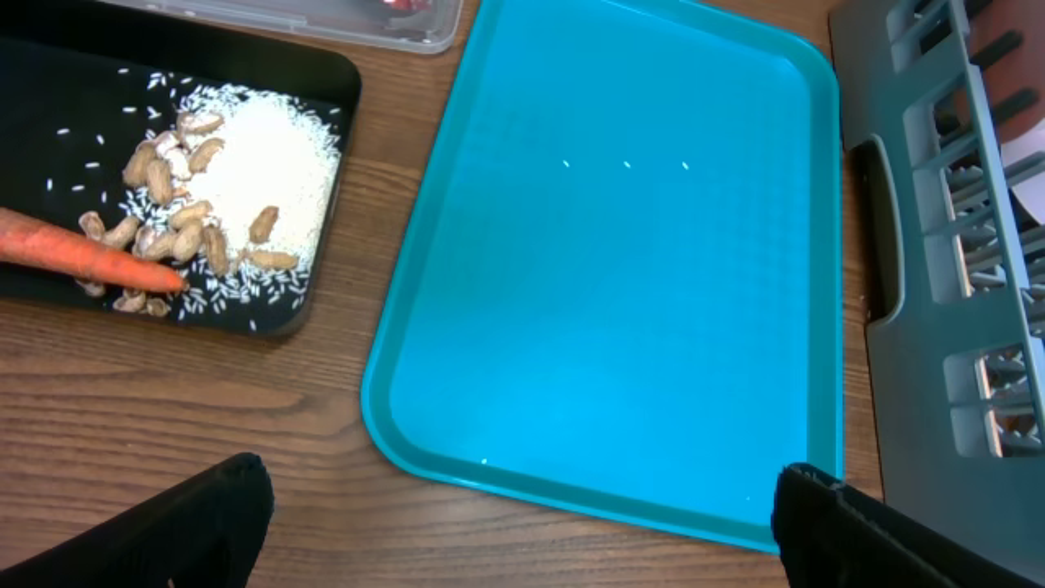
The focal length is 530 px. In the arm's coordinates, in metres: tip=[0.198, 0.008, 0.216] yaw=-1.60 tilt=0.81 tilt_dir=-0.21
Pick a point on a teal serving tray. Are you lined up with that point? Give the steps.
Teal serving tray: at (604, 376)
Going straight down, the gripper lands at: (447, 482)
Gap right in the image ≈ 0.096 m
Gap up in the image ≈ 0.066 m
Image right, in the arm's axes = (cos(yaw), sin(yaw)) = (cos(-1.60), sin(-1.60)) = (-0.029, -1.000)
Image up, in the arm's axes = (-sin(yaw), cos(yaw)) = (1.000, -0.029)
Move = gap right × image right + gap up × image up = 0.096 × (-0.029, -1.000) + 0.066 × (1.000, -0.029) = (0.063, -0.098) m
Goal = tip + move = (0.198, 0.008) + (0.063, -0.098) = (0.261, -0.090) m
Distance to move = √(0.063² + (-0.098)²) = 0.117 m
Lined up (within 0.02 m)? 0.117 ≥ 0.02, so no
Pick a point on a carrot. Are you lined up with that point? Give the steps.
Carrot: at (41, 245)
Going straight down, the gripper lands at: (447, 482)
Gap right in the image ≈ -0.221 m
Gap up in the image ≈ 0.115 m
Image right, in the arm's axes = (cos(yaw), sin(yaw)) = (cos(-1.60), sin(-1.60)) = (-0.029, -1.000)
Image up, in the arm's axes = (-sin(yaw), cos(yaw)) = (1.000, -0.029)
Move = gap right × image right + gap up × image up = -0.221 × (-0.029, -1.000) + 0.115 × (1.000, -0.029) = (0.121, 0.218) m
Goal = tip + move = (0.198, 0.008) + (0.121, 0.218) = (0.319, 0.226) m
Distance to move = √(0.121² + 0.218²) = 0.249 m
Lined up (within 0.02 m)? 0.249 ≥ 0.02, so no
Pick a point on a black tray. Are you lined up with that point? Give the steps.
Black tray: at (71, 40)
Going straight down, the gripper lands at: (447, 482)
Gap right in the image ≈ -0.255 m
Gap up in the image ≈ 0.263 m
Image right, in the arm's axes = (cos(yaw), sin(yaw)) = (cos(-1.60), sin(-1.60)) = (-0.029, -1.000)
Image up, in the arm's axes = (-sin(yaw), cos(yaw)) = (1.000, -0.029)
Move = gap right × image right + gap up × image up = -0.255 × (-0.029, -1.000) + 0.263 × (1.000, -0.029) = (0.270, 0.247) m
Goal = tip + move = (0.198, 0.008) + (0.270, 0.247) = (0.468, 0.255) m
Distance to move = √(0.270² + 0.247²) = 0.366 m
Lined up (within 0.02 m)? 0.366 ≥ 0.02, so no
